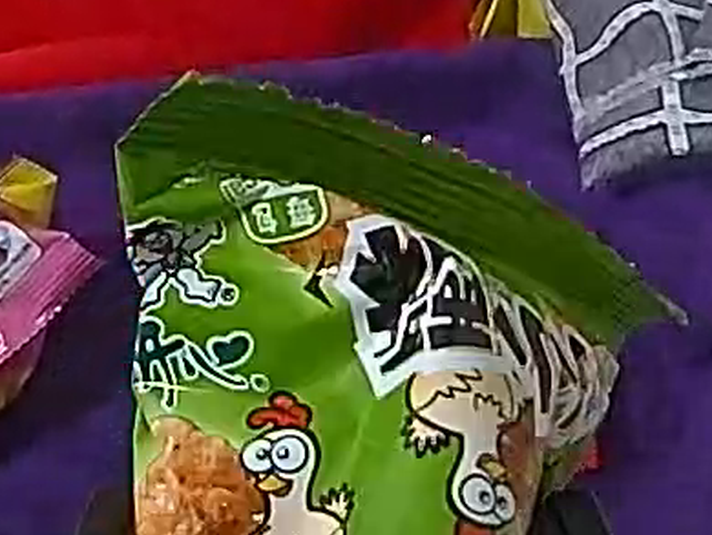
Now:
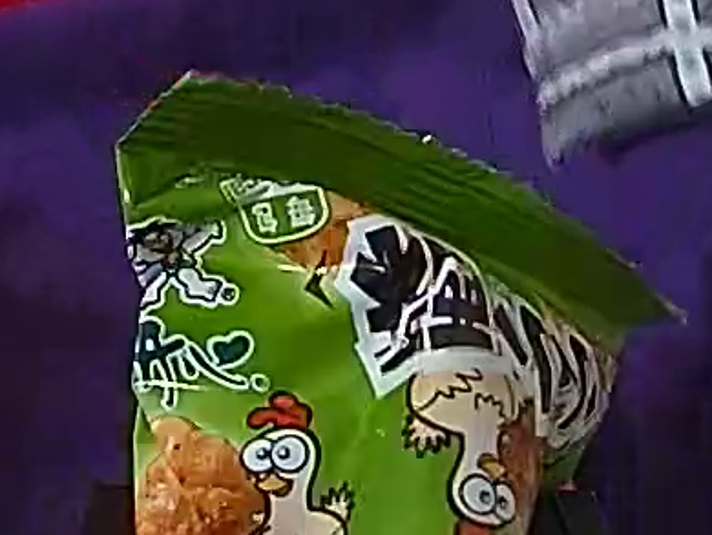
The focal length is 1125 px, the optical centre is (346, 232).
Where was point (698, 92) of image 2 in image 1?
[680, 148]
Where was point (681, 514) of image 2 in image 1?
[656, 407]
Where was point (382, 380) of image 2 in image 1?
moved
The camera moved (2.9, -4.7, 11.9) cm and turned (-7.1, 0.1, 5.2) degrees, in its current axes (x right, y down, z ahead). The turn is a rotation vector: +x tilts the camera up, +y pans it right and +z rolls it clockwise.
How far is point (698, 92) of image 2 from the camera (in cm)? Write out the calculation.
Same point in image 1: (680, 148)
Lens distortion: too large to triangulate
Depth ≈ 19.3 cm
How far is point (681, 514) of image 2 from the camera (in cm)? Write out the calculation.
Same point in image 1: (656, 407)
Lens distortion: too large to triangulate
Depth ≈ 19.1 cm
